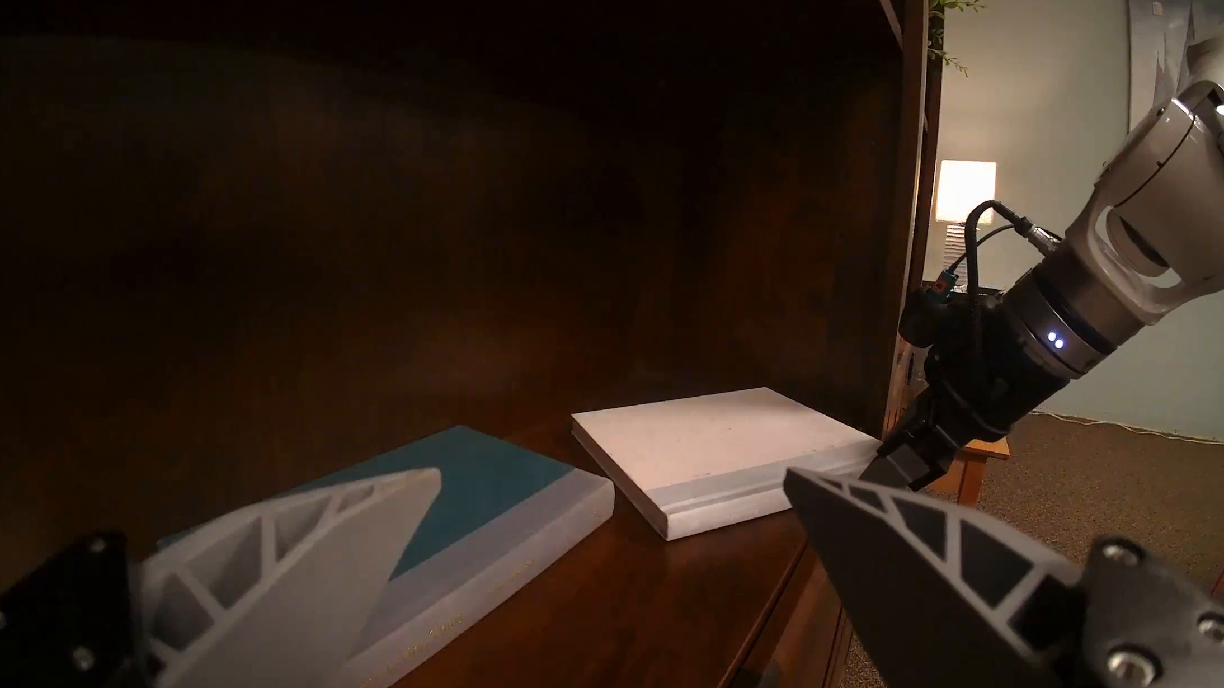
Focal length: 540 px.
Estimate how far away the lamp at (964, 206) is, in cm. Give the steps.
Physical size ≈ 44.8 cm
Endpoints: (960, 254), (968, 160)
Size in pixels = √((968 - 960)² + (254 - 160)²) = 94 px
Depth = focal length · physical size / size in pixels = 540 · 44.8 / 94 = 257.4 cm
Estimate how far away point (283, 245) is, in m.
0.322
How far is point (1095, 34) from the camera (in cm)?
228.1
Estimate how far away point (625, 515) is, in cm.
39.2
